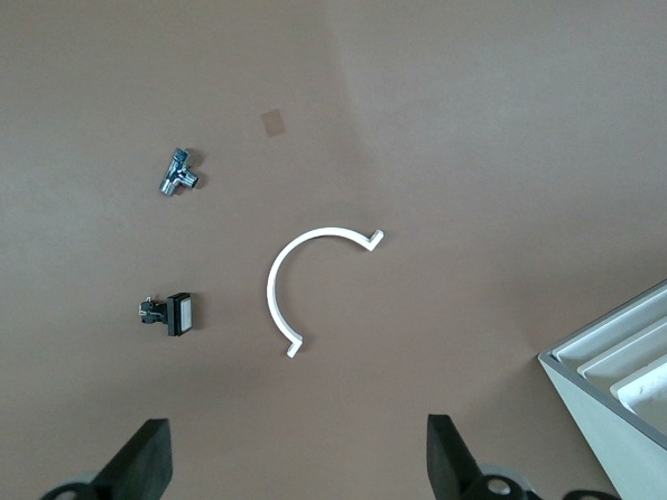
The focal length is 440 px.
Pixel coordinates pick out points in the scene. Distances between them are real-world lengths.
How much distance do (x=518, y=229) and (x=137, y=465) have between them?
1.785ft

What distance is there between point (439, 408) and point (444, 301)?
0.151 m

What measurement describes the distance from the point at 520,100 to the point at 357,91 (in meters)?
0.206

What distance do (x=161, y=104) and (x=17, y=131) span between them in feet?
0.599

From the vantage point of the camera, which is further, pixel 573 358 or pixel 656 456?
pixel 573 358

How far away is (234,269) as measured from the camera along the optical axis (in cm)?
56.0

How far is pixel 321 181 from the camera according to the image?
1.810 ft

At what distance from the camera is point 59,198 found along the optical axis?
542 mm

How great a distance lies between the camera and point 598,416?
18.79 inches

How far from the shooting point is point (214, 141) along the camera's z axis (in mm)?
542

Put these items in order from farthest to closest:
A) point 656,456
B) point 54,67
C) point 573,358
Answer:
point 573,358 → point 54,67 → point 656,456

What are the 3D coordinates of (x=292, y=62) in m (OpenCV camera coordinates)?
(-0.051, -0.229, 0.535)

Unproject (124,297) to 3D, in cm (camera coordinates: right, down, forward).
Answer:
(-27.2, 6.2, 55.9)

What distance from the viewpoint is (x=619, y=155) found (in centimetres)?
56.2

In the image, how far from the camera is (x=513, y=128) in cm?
55.4

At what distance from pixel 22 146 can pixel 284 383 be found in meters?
0.447

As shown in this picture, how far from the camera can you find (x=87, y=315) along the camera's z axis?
0.559m

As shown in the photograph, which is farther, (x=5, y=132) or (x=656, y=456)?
(x=5, y=132)

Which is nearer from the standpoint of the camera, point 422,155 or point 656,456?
point 656,456

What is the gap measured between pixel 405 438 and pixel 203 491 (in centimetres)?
29.1

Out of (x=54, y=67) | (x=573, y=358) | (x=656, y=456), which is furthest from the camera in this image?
(x=573, y=358)

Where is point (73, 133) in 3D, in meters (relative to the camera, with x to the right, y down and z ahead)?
(-0.323, -0.144, 0.534)

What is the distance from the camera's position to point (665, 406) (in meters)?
0.424
